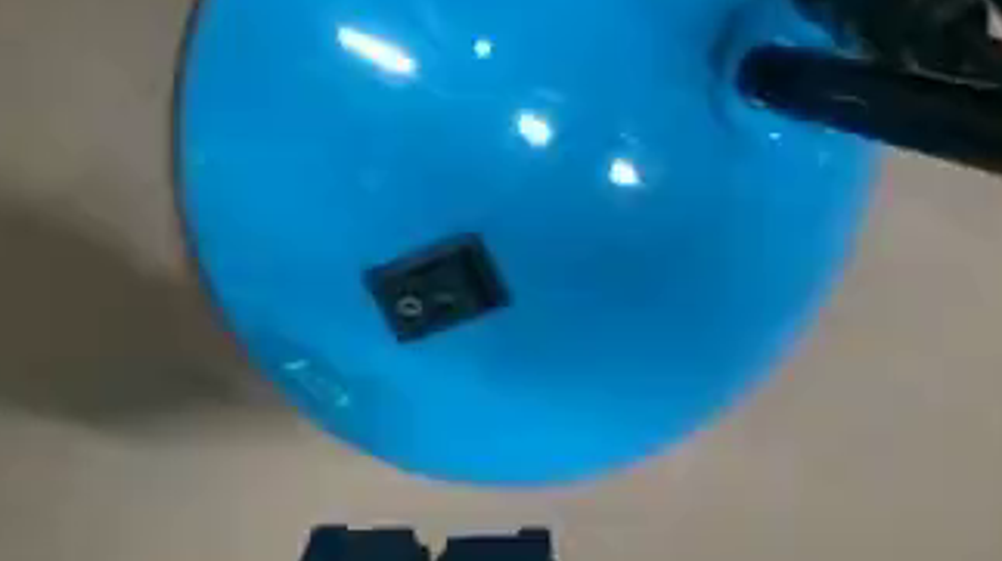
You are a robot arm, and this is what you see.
| approx. length of the little black switch (cm) | 2.0 |
| the little black switch - width (cm) | 1.4 |
